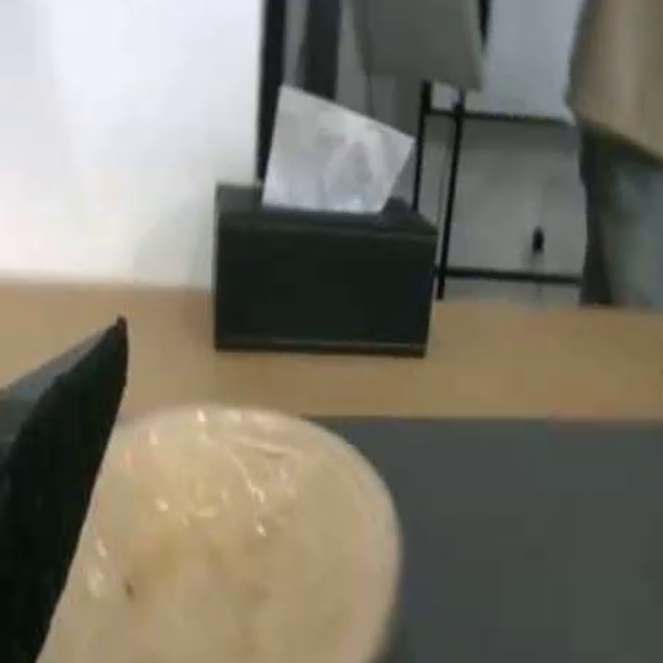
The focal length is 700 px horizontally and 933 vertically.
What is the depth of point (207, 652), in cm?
29.8
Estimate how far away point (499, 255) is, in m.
2.996
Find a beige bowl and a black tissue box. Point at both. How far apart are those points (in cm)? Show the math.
Beige bowl: at (223, 617), depth ~ 30.9 cm
Black tissue box: at (309, 282), depth ~ 62.6 cm
Offset in the image plane ~ 14.2 cm
Depth offset = 62.6 - 30.9 = 31.7 cm
Total distance = sqrt(offset in the image plane**2 + depth offset**2) = sqrt(14.2**2 + 31.7**2) = 34.7 cm
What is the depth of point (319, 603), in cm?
29.8
